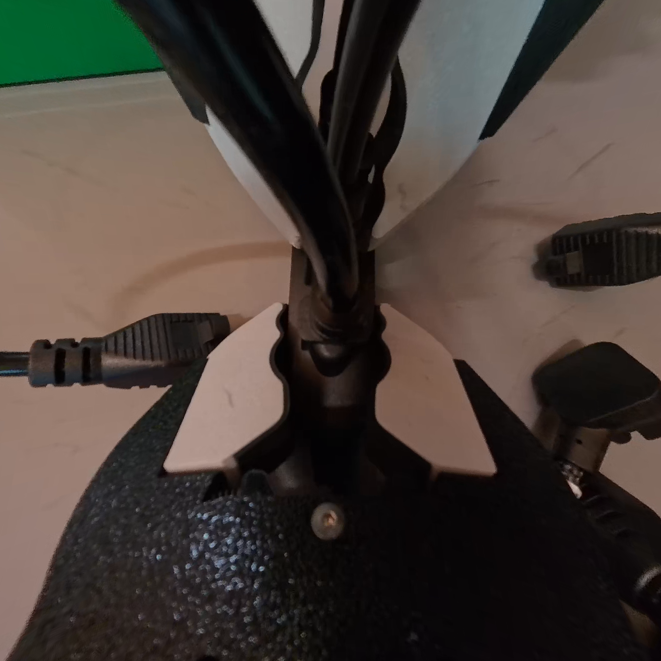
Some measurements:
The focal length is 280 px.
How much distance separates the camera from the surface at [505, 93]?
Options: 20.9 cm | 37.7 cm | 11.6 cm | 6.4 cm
6.4 cm
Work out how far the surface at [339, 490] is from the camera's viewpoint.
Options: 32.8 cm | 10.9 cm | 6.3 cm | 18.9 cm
10.9 cm
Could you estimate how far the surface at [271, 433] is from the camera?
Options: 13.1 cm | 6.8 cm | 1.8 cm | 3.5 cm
6.8 cm
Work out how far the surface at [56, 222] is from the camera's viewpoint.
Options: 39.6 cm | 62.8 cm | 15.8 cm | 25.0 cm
15.8 cm
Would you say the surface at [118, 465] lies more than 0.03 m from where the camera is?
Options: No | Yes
Yes
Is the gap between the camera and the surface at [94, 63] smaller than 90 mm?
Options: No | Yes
No
